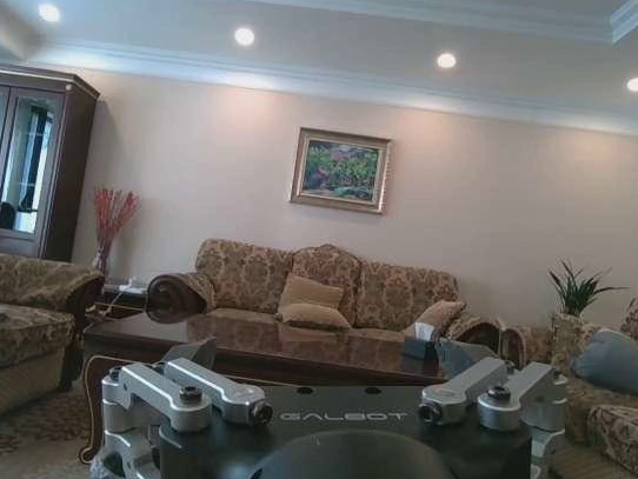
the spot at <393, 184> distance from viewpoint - 395cm
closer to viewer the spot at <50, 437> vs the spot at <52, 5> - the spot at <50, 437>
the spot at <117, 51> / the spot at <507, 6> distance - 316cm
